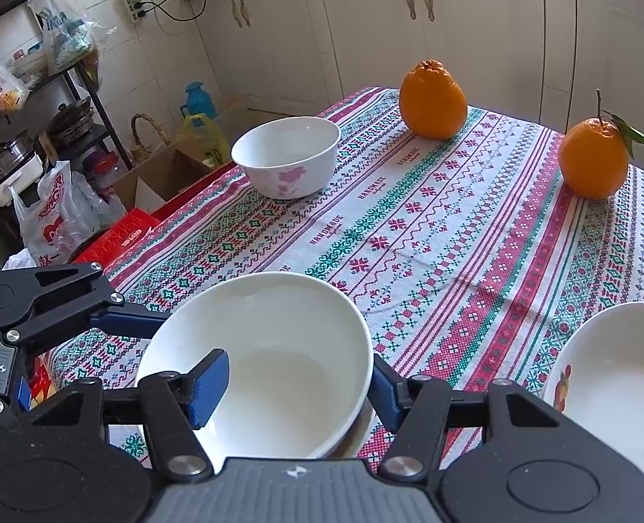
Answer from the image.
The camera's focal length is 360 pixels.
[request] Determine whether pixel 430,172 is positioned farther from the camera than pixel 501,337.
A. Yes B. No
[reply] A
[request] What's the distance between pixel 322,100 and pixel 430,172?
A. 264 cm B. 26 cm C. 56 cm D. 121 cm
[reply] D
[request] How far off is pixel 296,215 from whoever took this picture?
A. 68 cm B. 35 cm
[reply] B
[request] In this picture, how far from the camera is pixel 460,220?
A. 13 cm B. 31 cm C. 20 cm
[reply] B
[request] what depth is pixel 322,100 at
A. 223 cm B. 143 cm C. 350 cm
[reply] B
